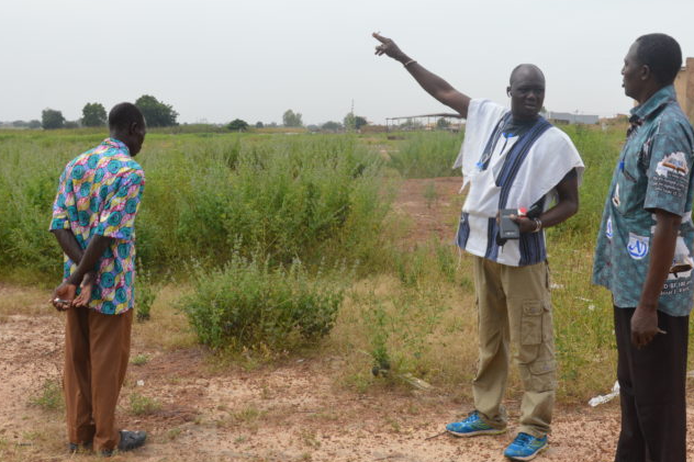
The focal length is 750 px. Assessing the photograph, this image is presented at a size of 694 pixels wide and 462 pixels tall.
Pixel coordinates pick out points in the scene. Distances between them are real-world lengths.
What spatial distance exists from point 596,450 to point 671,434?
1.05 metres

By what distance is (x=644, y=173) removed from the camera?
2.54 meters

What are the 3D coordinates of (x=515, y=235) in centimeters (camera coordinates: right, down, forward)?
(73, 2, 322)

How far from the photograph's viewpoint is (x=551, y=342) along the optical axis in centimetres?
347

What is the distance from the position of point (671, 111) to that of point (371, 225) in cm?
584

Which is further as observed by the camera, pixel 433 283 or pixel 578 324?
pixel 433 283

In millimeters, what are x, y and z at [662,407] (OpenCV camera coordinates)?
(1120, 628, 2627)

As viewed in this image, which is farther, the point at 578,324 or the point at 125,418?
the point at 578,324

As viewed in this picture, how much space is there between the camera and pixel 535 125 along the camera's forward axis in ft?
11.1

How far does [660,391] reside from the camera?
8.58 feet

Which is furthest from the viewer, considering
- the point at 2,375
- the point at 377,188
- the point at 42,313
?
the point at 377,188

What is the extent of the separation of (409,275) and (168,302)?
2185 millimetres

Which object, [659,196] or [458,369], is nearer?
[659,196]

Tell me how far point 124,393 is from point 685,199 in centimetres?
347

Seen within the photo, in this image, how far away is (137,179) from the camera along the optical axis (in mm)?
3442

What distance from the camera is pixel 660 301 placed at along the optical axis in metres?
2.54

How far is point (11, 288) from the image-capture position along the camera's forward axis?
7.64m

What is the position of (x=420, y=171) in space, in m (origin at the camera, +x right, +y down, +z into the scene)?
(1.94, -1.57, 19.77)

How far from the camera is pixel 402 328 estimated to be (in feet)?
18.1

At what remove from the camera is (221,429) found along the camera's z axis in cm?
403

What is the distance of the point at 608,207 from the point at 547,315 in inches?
31.6

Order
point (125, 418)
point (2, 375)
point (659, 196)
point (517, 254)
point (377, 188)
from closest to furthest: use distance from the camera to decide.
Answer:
point (659, 196) < point (517, 254) < point (125, 418) < point (2, 375) < point (377, 188)

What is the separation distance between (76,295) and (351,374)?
1.89 metres
